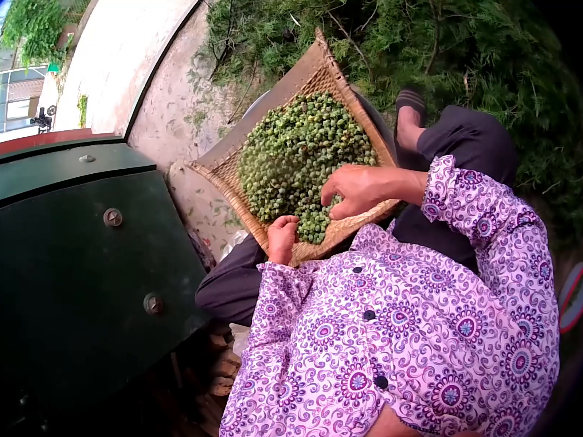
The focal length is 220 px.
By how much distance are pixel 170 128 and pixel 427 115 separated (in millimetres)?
1065

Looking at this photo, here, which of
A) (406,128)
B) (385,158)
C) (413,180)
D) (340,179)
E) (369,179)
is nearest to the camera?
(413,180)

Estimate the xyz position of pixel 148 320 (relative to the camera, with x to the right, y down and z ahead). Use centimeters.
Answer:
(-54.9, 40.5, 67.8)

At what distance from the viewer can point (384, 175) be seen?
257mm

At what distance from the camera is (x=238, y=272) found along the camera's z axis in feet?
1.81

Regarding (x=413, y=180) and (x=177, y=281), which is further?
(x=177, y=281)

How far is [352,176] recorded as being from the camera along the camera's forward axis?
0.937 feet

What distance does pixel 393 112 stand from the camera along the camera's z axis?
0.57 meters

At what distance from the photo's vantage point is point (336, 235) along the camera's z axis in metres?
0.53

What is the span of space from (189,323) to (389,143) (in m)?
0.95

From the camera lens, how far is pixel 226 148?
62.5 centimetres

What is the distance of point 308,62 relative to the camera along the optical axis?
46.0cm

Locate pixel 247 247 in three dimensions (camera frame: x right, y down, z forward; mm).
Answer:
(-123, 83, 620)

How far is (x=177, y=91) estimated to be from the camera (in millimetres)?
819

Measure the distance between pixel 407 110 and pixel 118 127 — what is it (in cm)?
156.9

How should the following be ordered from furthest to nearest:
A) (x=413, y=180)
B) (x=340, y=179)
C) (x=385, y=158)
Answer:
(x=385, y=158) → (x=340, y=179) → (x=413, y=180)

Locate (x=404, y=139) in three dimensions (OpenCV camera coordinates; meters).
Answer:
(0.298, -0.202, 0.503)

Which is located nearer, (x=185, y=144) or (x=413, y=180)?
(x=413, y=180)

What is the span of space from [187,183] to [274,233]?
2.170ft

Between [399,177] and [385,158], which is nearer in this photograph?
[399,177]

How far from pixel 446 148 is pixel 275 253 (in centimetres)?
38.3

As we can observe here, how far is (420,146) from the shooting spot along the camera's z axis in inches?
16.10

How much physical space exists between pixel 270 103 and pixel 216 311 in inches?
22.30
